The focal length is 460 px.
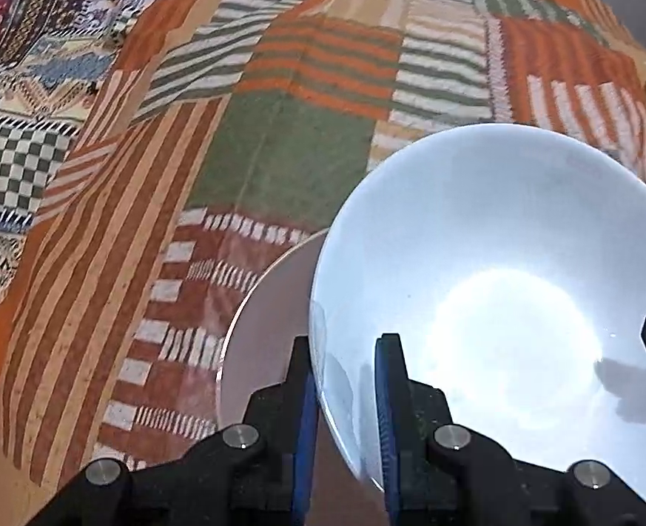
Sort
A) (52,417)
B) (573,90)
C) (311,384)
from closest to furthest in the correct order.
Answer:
(311,384) < (52,417) < (573,90)

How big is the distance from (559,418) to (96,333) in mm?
232

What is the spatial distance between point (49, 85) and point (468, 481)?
555mm

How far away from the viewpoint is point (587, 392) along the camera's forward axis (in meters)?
0.143

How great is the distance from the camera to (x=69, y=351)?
229 millimetres

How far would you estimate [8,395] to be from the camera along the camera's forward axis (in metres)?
0.221

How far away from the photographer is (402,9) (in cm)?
40.6

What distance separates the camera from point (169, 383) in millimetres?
206

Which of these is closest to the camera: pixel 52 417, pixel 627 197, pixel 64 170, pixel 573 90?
pixel 627 197

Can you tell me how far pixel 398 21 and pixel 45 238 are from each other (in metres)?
0.349

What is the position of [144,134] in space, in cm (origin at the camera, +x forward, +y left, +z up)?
(31.3, 13.5, 9.4)

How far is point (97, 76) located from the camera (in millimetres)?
465

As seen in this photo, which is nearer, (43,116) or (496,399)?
(496,399)

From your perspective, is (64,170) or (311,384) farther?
(64,170)

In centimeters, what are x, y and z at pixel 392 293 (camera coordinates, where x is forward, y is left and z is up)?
(14.3, -2.2, -1.0)

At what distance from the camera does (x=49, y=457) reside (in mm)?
196

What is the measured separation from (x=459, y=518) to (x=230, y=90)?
316 millimetres

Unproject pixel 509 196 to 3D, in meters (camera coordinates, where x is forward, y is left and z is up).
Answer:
(0.150, -0.066, 0.023)

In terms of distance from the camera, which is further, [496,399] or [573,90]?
[573,90]

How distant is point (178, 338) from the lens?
21.8cm

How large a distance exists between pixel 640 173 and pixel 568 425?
0.259 metres

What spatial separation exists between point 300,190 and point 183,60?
217mm

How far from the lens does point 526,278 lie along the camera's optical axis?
0.520 feet
